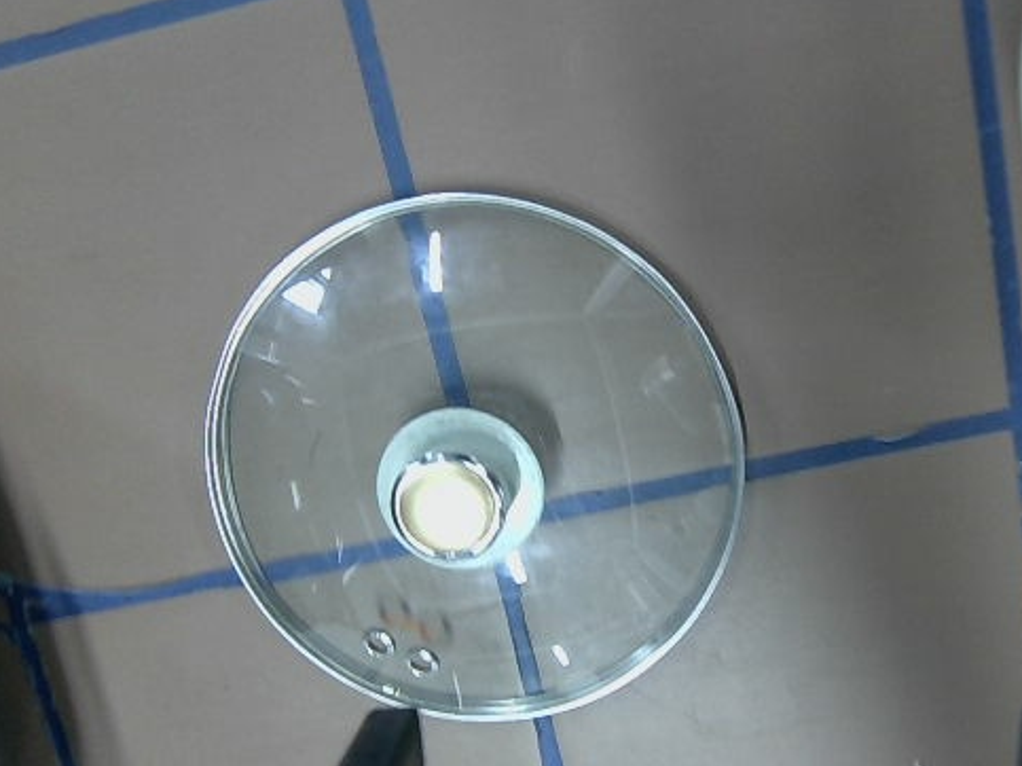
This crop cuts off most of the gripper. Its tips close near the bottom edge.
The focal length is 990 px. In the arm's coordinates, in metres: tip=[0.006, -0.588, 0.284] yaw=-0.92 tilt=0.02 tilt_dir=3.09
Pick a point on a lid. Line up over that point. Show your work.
Lid: at (477, 430)
Going straight down, the gripper lands at: (697, 437)
Gap right in the picture ≈ -0.088 m
Gap up in the picture ≈ 0.010 m
Picture right, in the arm's axes = (cos(yaw), sin(yaw)) = (cos(-0.92), sin(-0.92)) = (0.606, -0.796)
Picture up, in the arm's axes = (-sin(yaw), cos(yaw)) = (0.796, 0.606)
Move = gap right · picture right + gap up · picture up = -0.088 · (0.606, -0.796) + 0.010 · (0.796, 0.606) = (-0.045, 0.076) m
Goal = tip + move = (0.006, -0.588) + (-0.045, 0.076) = (-0.039, -0.512) m
Length of the move = √((-0.045)² + 0.076²) = 0.088 m
Lined up before the move (within 0.02 m)? 0.088 ≥ 0.02, so no
